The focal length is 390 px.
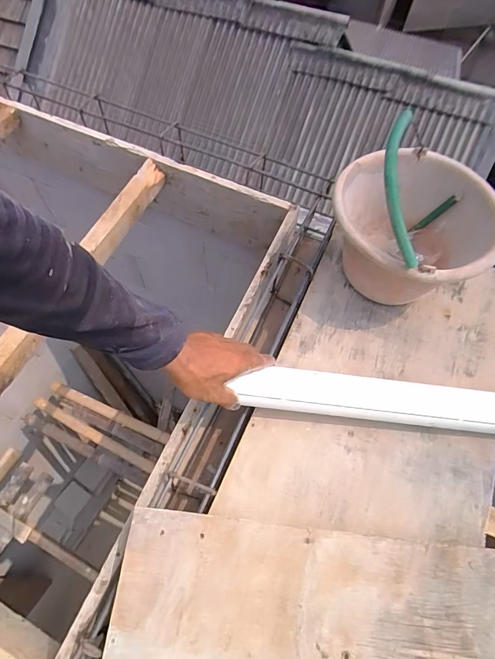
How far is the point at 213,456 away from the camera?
664 mm

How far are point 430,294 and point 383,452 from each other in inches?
12.09

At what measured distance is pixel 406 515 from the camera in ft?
1.763

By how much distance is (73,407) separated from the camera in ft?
6.634

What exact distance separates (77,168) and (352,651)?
116.2 centimetres

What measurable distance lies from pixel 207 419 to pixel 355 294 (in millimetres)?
346

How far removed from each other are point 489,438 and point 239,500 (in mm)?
383

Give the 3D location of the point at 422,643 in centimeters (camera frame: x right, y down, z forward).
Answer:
(19.9, 35.7, 44.5)

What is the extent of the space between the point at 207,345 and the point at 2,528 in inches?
72.82

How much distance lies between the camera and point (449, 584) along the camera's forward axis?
473mm

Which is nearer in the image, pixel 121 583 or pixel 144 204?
pixel 121 583

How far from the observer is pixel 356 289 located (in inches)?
27.64

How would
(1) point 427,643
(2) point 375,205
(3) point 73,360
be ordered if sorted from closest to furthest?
(1) point 427,643
(2) point 375,205
(3) point 73,360

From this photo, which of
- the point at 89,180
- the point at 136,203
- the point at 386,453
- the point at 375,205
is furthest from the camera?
the point at 89,180

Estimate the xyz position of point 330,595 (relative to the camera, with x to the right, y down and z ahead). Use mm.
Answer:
(99, 318, 467)

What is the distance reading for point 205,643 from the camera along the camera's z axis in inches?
17.39

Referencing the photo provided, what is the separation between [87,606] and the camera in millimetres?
492

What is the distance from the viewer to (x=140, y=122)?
93.7 cm

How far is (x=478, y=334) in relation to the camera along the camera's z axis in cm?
67.0

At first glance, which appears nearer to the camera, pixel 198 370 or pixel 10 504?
pixel 198 370

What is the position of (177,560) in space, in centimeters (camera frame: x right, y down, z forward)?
(-8.6, 28.4, 48.2)

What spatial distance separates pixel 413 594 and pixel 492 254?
0.449 meters

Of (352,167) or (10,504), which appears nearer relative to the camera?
(352,167)
